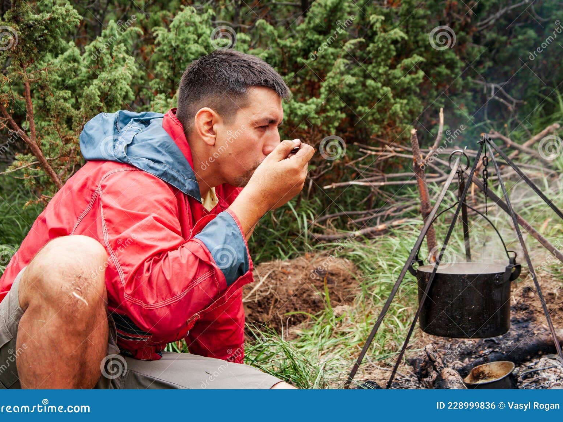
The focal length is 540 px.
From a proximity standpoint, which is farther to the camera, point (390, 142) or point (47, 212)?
point (390, 142)

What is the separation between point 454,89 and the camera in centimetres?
525

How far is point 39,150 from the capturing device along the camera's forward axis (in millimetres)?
2753

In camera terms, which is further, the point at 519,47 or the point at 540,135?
the point at 519,47

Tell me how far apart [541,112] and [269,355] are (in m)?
4.55

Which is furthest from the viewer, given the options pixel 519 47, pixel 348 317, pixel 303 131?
pixel 519 47

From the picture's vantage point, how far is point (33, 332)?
156 cm

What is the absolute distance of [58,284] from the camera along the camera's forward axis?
5.05 ft

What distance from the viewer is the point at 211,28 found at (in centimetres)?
368

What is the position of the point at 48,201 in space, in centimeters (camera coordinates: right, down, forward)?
(-133, -6, 304)

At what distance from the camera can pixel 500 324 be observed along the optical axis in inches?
95.5

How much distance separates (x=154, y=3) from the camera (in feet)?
14.3

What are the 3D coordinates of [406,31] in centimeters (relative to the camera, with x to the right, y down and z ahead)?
(109, -157, 469)

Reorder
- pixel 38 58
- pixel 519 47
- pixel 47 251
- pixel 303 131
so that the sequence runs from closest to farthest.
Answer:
pixel 47 251 → pixel 38 58 → pixel 303 131 → pixel 519 47

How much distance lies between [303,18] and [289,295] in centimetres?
250

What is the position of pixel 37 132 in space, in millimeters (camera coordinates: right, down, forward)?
(-1404, -454, 3074)

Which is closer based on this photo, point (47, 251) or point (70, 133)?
point (47, 251)

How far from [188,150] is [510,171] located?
3.29 m

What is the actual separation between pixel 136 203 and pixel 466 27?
15.3 ft

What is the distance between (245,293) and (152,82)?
1.50 m

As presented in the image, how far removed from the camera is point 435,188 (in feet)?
13.9

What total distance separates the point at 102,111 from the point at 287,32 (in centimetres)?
196

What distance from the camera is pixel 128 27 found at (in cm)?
370
